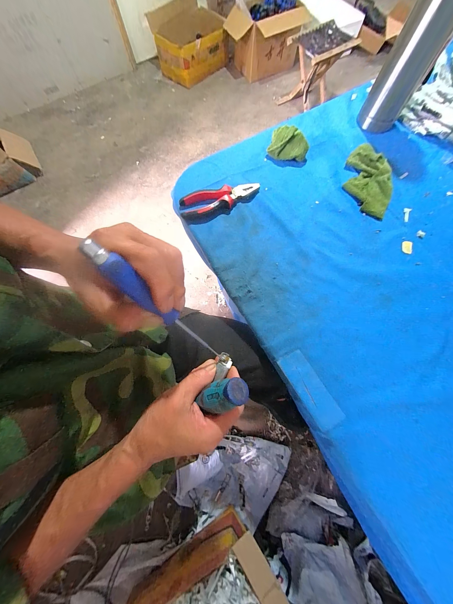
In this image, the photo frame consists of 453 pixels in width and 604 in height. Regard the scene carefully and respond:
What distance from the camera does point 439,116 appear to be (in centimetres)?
43.1

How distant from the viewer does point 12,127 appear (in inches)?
54.36

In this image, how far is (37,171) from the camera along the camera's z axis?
3.945ft

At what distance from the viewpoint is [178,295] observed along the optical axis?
182 mm

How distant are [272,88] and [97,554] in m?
2.674

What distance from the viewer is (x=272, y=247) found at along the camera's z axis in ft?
1.251

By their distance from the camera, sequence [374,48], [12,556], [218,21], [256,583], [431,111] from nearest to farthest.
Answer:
[12,556] < [431,111] < [256,583] < [218,21] < [374,48]

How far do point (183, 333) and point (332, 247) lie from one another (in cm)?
32.7

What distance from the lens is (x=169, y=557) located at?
681 millimetres

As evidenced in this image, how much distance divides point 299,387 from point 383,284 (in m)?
0.234

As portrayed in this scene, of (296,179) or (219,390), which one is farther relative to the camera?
(296,179)

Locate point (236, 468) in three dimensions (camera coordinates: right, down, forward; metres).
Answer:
(0.041, 0.654, 0.792)

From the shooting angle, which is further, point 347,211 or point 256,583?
point 256,583

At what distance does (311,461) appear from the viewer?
789mm

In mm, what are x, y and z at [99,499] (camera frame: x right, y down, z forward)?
(-132, 205, 209)

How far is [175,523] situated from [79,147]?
2104mm

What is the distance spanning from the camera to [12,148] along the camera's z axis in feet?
3.875

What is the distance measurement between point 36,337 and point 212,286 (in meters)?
0.862

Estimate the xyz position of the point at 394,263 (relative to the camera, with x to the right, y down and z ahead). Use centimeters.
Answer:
(30.5, -6.9, 36.6)

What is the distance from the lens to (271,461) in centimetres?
80.0

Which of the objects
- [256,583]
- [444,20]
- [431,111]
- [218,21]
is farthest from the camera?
[218,21]

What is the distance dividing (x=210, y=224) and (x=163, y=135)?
57.78 inches

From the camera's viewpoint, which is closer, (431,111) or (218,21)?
(431,111)
